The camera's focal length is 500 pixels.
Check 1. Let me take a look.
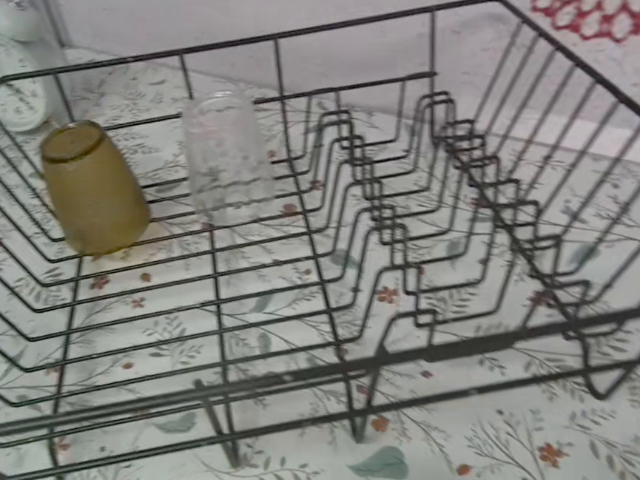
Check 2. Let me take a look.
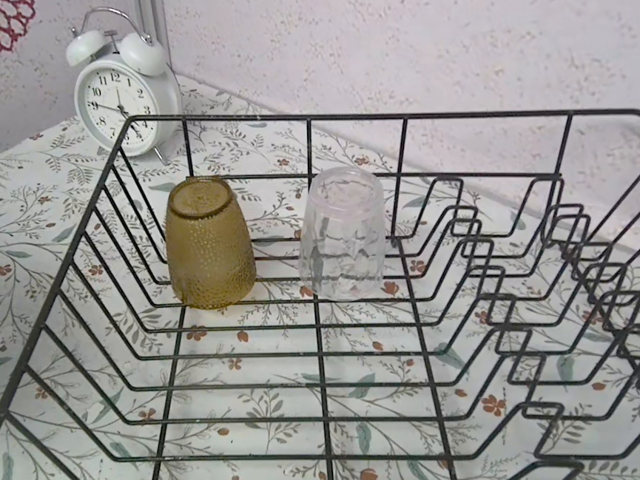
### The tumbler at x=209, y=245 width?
About 65 mm.

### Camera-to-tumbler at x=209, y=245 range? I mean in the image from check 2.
About 374 mm.

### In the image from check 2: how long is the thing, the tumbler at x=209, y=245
About 101 mm.

